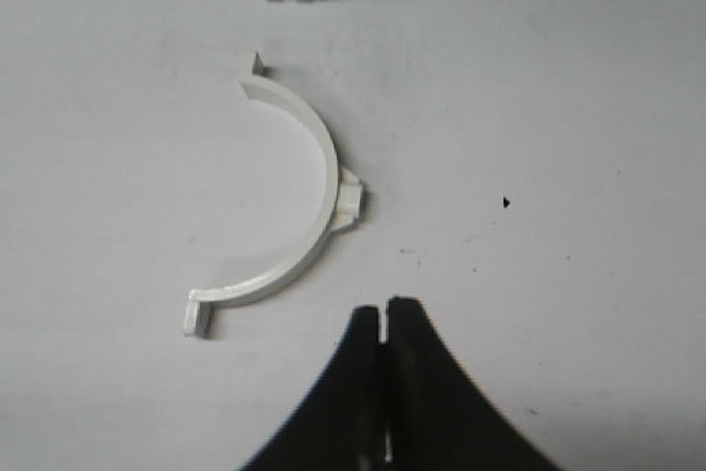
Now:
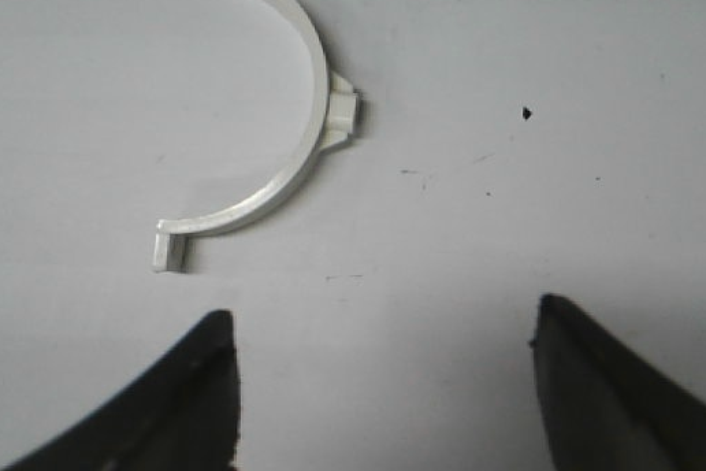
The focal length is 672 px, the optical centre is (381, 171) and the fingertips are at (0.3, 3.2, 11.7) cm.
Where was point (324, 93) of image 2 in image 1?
[335, 184]
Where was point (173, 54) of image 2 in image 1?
[207, 153]
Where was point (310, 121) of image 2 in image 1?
[322, 207]
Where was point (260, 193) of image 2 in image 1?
[279, 267]
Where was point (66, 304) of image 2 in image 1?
[103, 367]
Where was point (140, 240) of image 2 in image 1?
[171, 310]
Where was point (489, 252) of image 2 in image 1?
[475, 321]
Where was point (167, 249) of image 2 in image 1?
[196, 315]
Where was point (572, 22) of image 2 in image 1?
[541, 128]
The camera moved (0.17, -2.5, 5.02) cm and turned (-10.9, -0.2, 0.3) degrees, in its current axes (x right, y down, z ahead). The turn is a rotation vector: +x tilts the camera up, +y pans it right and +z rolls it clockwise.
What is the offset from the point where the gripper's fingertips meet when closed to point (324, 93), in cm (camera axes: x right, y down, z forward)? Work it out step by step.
Match in image 1: (335, 184)
Lens distortion: small
Corrected for the turn = (335, 184) rotated by (10.9, 0.2, -0.3) degrees = (336, 55)
Disparity in y = 55 - 93 = -38 px
Pixels from centre = 55 - 171 = -116 px
Depth = (focal length * move down - pixels from centre * move ahead) / disparity = (672 * (-2.5) - (-116) * 5.02) / (-38) = (-1680 - (-582.32)) / (-38) = -1097.68 / (-38) = 28.9 cm
Right of the camera = (x - centre x) * depth / focal length = (324 - 381) * 28.9 / 672 = -2.5 cm
Down from the camera = (y - centre y) * depth / focal length = (93 - 171) * 28.9 / 672 = -3.4 cm
From the fingertips = (right, down, depth) - fingertips = (-2.5, -3.4, 28.9) - (0.3, 3.2, 11.7) = (-2.8, -6.6, 17.2) cm
Would the fingertips close on that exact spot? no
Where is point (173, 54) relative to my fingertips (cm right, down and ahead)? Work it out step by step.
Match in image 1: (207, 153)
Lens distortion: small
Corrected for the turn = (207, 153) rotated by (10.9, 0.2, -0.3) degrees = (205, 24)
Disparity in x = 205 - 173 = 32 px
Pixels from centre = 205 - 381 = -176 px
Depth = (focal length * move right - pixels from centre * move ahead) / disparity = (672 * 0.17 - (-176) * 5.02) / 32 = (114.24 - (-883.52)) / 32 = 997.76 / 32 = 31.2 cm
Right of the camera = (x - centre x) * depth / focal length = (173 - 381) * 31.2 / 672 = -9.7 cm
Down from the camera = (y - centre y) * depth / focal length = (54 - 171) * 31.2 / 672 = -5.4 cm
From the fingertips = (right, down, depth) - fingertips = (-9.7, -5.4, 31.2) - (0.3, 3.2, 11.7) = (-10.0, -8.6, 19.5) cm
Would the fingertips close on that exact spot? no
